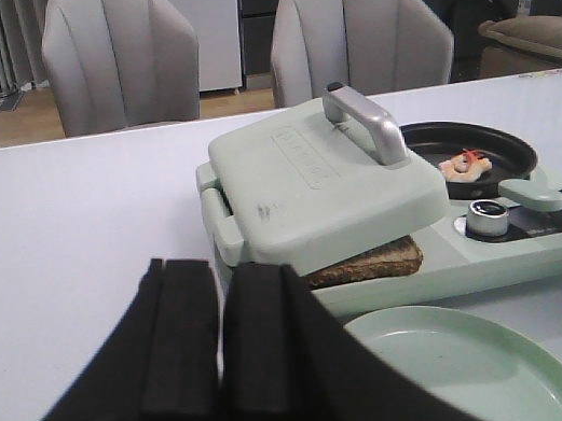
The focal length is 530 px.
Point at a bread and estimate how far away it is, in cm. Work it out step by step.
Pixel: (397, 257)
Edge pixels: (324, 287), (420, 250)
Apparent size = √((420 - 324)² + (287 - 250)²) = 103 px
Real size ≈ 8.2 cm
Distance = focal length · real size / apparent size = 530 · 8.2 / 103 = 42.2 cm
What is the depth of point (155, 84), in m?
1.79
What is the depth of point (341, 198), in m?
0.42
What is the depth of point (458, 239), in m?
0.47
